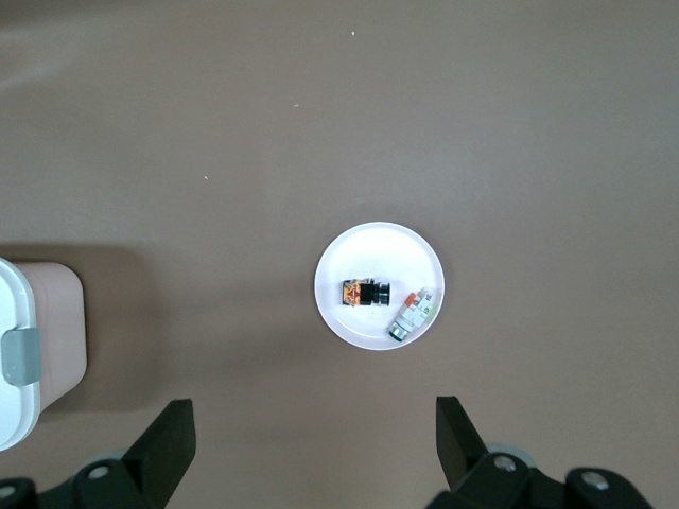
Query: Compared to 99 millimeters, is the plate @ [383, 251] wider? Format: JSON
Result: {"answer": true}
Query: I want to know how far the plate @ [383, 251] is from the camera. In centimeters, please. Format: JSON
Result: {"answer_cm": 60}
